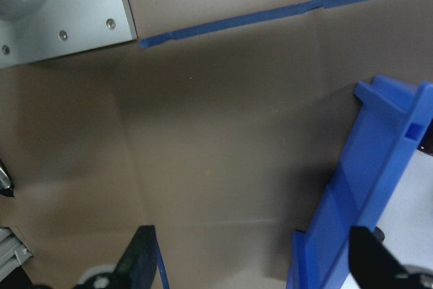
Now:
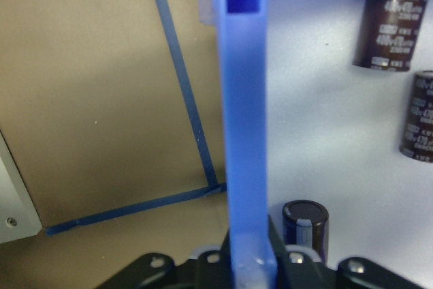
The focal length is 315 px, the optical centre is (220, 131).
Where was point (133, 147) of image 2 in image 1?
out of view
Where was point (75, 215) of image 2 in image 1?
[170, 26]
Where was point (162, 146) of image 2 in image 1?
out of view
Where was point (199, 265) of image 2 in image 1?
on the gripper
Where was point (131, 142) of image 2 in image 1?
out of view
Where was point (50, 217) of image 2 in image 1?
[146, 27]
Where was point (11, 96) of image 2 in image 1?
out of view
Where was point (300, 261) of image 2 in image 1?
on the gripper
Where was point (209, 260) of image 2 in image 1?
on the gripper
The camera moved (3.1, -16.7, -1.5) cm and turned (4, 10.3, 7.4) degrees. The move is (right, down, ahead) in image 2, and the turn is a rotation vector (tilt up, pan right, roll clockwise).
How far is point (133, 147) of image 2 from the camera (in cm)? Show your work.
Same point in image 1: out of view, so can't triangulate
Depth ≈ 32.2 cm
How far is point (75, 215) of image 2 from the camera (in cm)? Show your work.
Same point in image 1: (170, 26)
Lens distortion: small
With the camera's turn undone = (170, 26) rotated by (-4, -10.3, -7.4) degrees = (99, 57)
Parallax in y = 57 − 215 = -158 px
Pixels from centre = 57 − 131 = -74 px
Depth = (focal length × move down − pixels from centre × move ahead) ÷ parallax = (315 × (-16.7) − (-74) × (-1.5)) ÷ (-158) = (-5260.5 − 111) ÷ (-158) = -5371.5 ÷ (-158) = 34.0 cm
